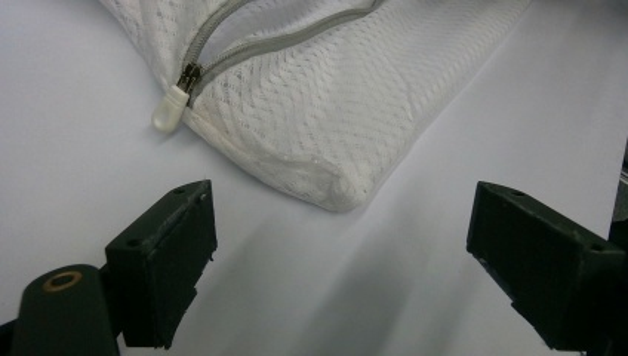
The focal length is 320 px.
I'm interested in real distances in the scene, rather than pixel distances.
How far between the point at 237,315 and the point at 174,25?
0.399 feet

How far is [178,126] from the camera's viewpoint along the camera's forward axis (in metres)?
0.14

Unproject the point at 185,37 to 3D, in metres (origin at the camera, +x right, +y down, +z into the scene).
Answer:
(-0.055, -0.060, 0.137)

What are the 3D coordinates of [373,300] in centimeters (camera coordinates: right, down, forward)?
(2.2, 4.5, 11.8)

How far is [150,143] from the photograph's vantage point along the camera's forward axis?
0.14 m

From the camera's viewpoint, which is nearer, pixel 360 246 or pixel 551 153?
pixel 360 246

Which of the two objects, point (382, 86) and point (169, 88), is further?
point (382, 86)

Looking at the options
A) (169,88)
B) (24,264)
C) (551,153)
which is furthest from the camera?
(551,153)

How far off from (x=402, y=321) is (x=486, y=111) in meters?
0.13

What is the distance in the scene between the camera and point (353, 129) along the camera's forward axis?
0.16 metres

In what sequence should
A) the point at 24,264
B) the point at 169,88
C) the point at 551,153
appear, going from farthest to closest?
the point at 551,153
the point at 169,88
the point at 24,264

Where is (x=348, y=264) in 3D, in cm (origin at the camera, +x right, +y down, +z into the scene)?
(1.3, 3.3, 12.3)

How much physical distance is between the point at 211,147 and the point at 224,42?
4.7 cm

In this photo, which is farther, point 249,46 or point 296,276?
point 249,46

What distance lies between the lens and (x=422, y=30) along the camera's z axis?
0.686ft

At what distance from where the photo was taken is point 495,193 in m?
0.08

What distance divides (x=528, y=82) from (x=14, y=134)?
0.875 ft

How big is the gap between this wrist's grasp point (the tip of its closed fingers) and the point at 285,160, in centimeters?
3.2

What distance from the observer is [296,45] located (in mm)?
162

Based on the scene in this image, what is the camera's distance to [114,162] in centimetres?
12.9

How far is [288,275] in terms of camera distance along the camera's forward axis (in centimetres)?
11.8

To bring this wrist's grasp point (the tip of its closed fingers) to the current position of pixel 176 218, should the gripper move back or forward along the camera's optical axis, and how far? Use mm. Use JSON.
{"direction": "back", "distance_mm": 46}

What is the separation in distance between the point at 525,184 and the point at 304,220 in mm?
112

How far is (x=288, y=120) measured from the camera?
147mm

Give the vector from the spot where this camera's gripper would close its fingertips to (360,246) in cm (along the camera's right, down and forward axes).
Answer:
(0.9, 2.0, 1.4)

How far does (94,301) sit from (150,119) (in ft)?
0.37

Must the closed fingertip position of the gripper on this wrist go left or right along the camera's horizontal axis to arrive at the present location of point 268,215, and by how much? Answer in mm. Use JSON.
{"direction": "left", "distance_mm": 28}
